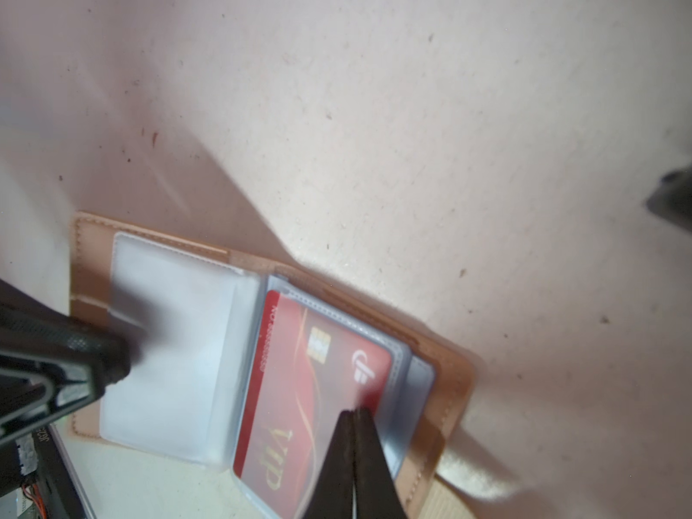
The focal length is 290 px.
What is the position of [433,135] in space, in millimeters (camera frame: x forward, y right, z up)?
(86, 26, 35)

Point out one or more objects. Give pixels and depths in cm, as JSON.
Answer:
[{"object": "open card holder", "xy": [450, 382], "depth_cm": 9.2}, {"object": "red card", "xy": [297, 382], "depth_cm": 11.5}]

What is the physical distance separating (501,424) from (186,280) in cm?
12.2

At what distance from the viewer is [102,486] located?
0.241 metres

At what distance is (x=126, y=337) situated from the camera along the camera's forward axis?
12.6cm

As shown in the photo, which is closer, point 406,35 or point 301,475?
point 406,35

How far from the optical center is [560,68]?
7.1 cm

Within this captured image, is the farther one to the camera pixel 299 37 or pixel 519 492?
pixel 299 37

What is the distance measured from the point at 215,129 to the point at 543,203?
0.132 meters

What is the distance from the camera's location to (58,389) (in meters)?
0.111

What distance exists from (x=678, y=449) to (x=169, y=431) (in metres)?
0.178

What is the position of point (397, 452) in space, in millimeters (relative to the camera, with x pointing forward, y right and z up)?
(102, 18, -64)

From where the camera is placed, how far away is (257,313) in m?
0.120

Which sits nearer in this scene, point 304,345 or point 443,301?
point 443,301

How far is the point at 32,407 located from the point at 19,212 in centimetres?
27.3

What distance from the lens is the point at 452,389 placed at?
0.302ft

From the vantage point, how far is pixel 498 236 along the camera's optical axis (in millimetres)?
81

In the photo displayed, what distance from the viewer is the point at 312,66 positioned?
0.104m
